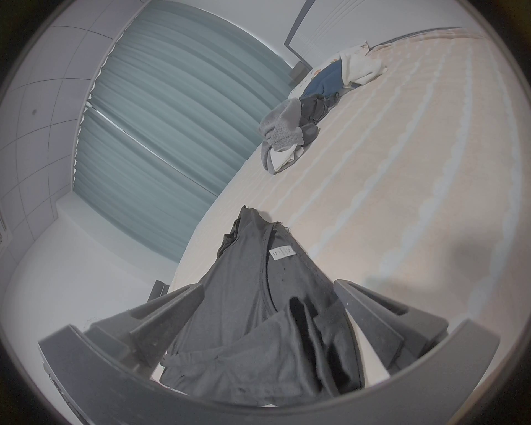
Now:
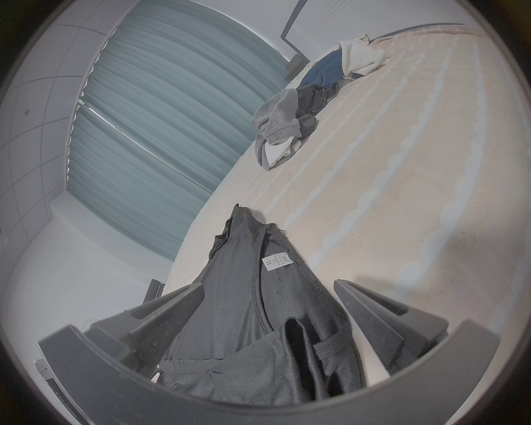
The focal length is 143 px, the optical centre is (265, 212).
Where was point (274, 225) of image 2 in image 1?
[279, 223]
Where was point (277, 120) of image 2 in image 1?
[282, 128]
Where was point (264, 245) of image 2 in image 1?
[270, 241]
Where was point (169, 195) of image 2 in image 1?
[175, 197]
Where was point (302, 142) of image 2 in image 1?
[304, 149]
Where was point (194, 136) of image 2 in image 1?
[200, 140]
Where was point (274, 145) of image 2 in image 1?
[279, 152]
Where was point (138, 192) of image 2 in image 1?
[145, 194]
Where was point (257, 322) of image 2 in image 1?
[264, 307]
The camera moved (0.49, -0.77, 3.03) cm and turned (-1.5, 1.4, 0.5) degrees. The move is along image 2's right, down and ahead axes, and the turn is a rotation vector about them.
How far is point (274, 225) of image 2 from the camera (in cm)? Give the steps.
Same point in image 1: (279, 223)
Lens distortion: small
Corrected for the turn = (279, 223) rotated by (1.5, -1.4, -0.5) degrees = (276, 219)
Disparity in y = 219 - 225 = -6 px, too small to triangulate
Estimated depth ≈ 22.9 cm
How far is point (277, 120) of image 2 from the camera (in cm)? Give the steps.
Same point in image 1: (282, 128)
Lens distortion: too large to triangulate
Estimated depth ≈ 30.3 cm
